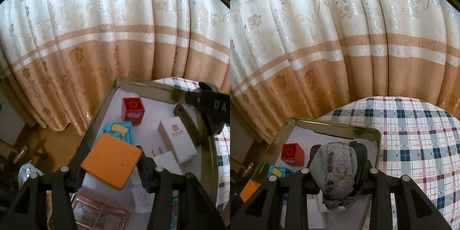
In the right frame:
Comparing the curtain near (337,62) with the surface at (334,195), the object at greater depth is the curtain near (337,62).
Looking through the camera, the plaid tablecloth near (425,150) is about 170 mm away.
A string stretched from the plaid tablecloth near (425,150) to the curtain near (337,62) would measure 323 mm.
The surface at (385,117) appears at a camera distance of 248 mm.
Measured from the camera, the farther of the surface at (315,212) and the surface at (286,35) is the surface at (286,35).
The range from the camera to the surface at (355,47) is 268 mm.
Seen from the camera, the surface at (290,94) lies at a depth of 473 mm.
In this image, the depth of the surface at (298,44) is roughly 270 mm.
